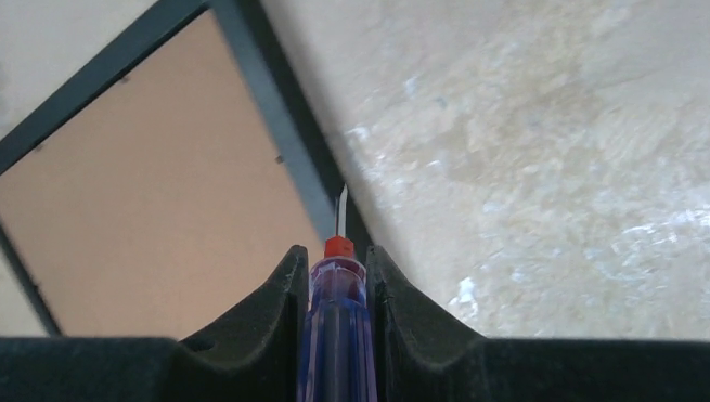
* **est. distance the spot at (x=453, y=134) to the blue-handled screwdriver at (x=337, y=351):** 16cm.
* **est. distance the spot at (x=705, y=327) to the spot at (x=516, y=140):** 13cm.
* **est. distance the spot at (x=82, y=10) to the spot at (x=459, y=12):** 26cm.
